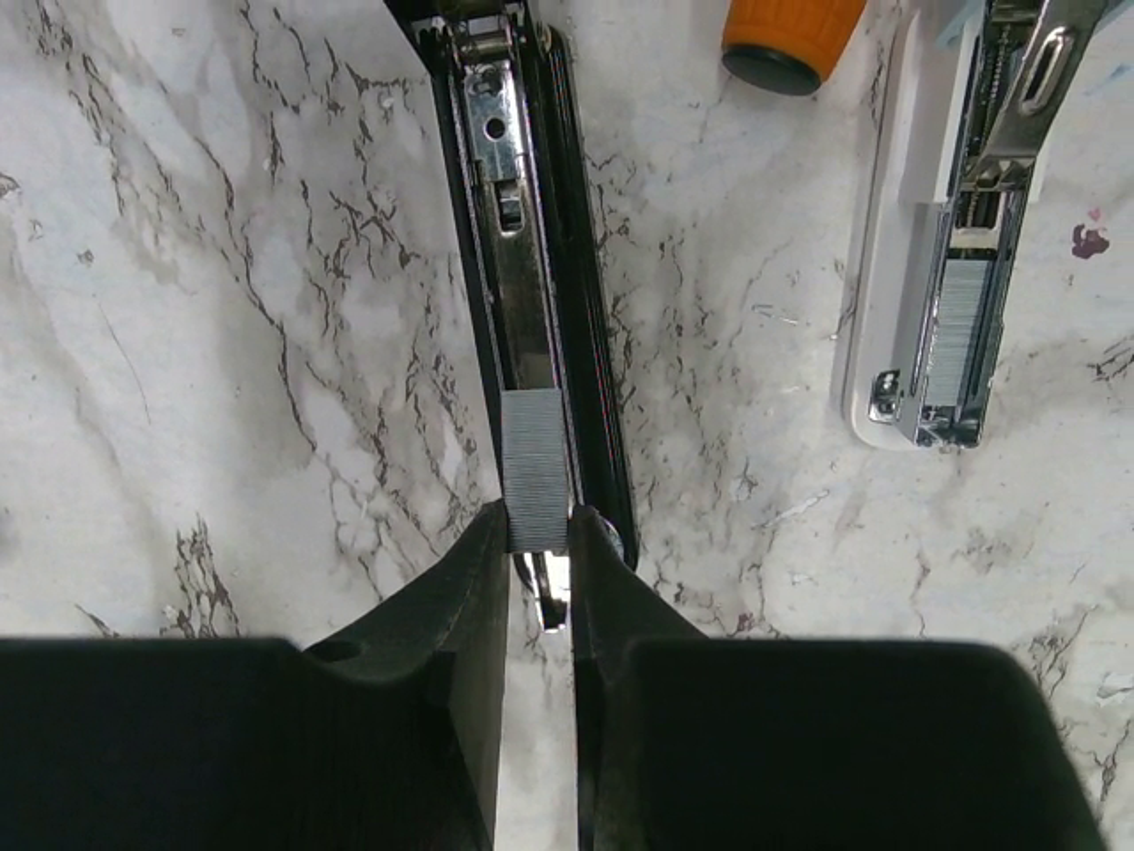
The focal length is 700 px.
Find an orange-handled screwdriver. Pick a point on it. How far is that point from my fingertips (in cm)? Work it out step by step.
Where the fingertips would meet: pixel (541, 522), depth ≈ 14.9 cm
Orange-handled screwdriver: pixel (785, 45), depth ≈ 13.6 cm
Forward = object depth − fingertip depth = 13.6 − 14.9 = -1.3 cm
Right of the fingertips ≈ 4.9 cm
Down from the fingertips ≈ -9.5 cm
Distance = √(forward² + right² + down²) = √((-1.3)² + 4.9² + (-9.5)²) = 10.8 cm
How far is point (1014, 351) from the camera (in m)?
0.181
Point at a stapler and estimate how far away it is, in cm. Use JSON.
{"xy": [982, 70], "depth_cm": 13.2}
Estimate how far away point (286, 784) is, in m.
0.040
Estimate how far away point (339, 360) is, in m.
0.191
